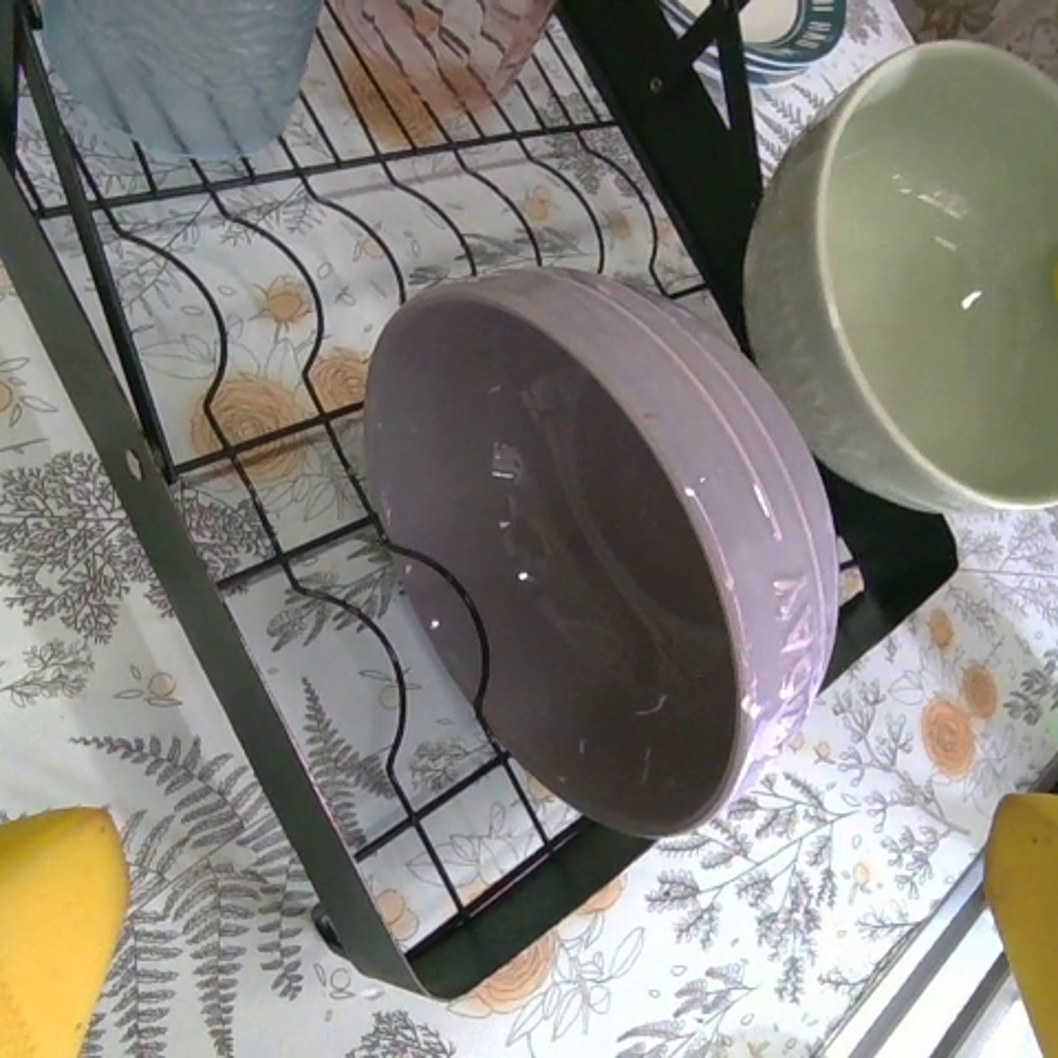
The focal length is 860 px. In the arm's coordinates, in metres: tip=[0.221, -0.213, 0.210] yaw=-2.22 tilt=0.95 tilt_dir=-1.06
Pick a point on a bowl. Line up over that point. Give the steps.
Bowl: pixel (578, 450)
Where the gripper would land: (223, 869)
Error right in the picture ≈ 0.072 m
Error up in the picture ≈ 0.115 m
Picture right, in the arm's axes = (cos(yaw), sin(yaw)) = (cos(-2.22), sin(-2.22)) = (-0.605, -0.797)
Picture up, in the arm's axes = (-sin(yaw), cos(yaw)) = (0.797, -0.605)
Move = error right * picture right + error up * picture up = 0.072 * (-0.605, -0.797) + 0.115 * (0.797, -0.605) = (0.048, -0.127) m
Goal = tip + move = (0.221, -0.213) + (0.048, -0.127) = (0.269, -0.340) m
Distance to move = sqrt(0.048^2 + (-0.127)^2) = 0.136 m
Lined up already (within 0.02 m)? 0.136 >= 0.02, so no
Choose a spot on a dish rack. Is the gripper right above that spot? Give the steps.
Dish rack: pixel (611, 82)
Where the gripper would land: (223, 869)
Error right in the picture ≈ 0.127 m
Error up in the picture ≈ 0.347 m
Picture right, in the arm's axes = (cos(yaw), sin(yaw)) = (cos(-2.22), sin(-2.22)) = (-0.605, -0.797)
Picture up, in the arm's axes = (-sin(yaw), cos(yaw)) = (0.797, -0.605)
Move = error right * picture right + error up * picture up = 0.127 * (-0.605, -0.797) + 0.347 * (0.797, -0.605) = (0.200, -0.311) m
Goal = tip + move = (0.221, -0.213) + (0.200, -0.311) = (0.421, -0.524) m
Distance to move = sqrt(0.200^2 + (-0.311)^2) = 0.370 m
Lined up (within 0.02 m)? 0.370 >= 0.02, so no
